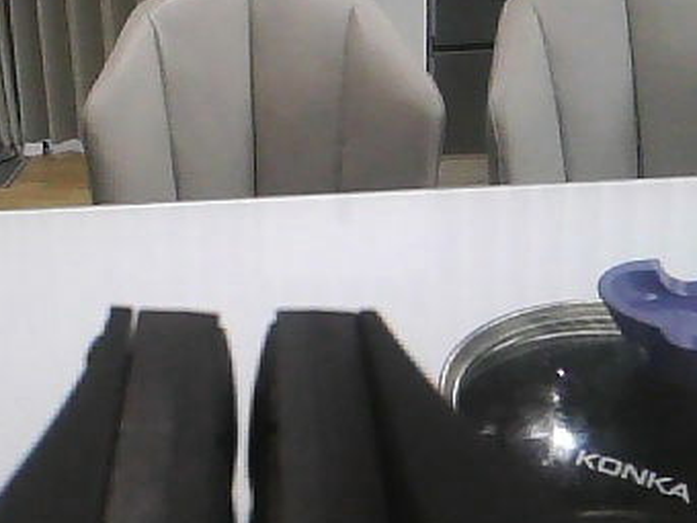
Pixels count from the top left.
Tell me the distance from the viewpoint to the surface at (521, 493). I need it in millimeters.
approx. 83 mm

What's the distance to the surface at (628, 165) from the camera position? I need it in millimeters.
approx. 1365 mm

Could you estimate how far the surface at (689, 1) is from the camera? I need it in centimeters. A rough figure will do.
approx. 134 cm

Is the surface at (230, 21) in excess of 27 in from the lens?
yes

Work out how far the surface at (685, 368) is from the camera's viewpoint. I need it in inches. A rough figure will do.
approx. 14 in

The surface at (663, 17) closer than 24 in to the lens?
no

